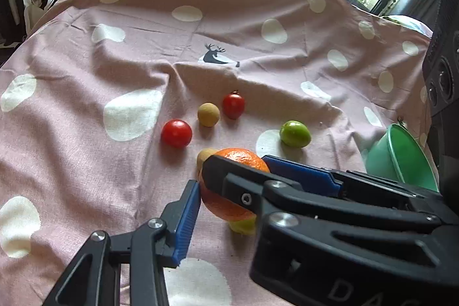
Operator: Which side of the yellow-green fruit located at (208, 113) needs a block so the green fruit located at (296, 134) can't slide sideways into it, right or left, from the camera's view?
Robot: right
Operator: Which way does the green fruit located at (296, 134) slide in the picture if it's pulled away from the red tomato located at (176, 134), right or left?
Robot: right
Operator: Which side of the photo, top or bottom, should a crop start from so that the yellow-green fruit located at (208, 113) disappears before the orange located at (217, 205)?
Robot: top
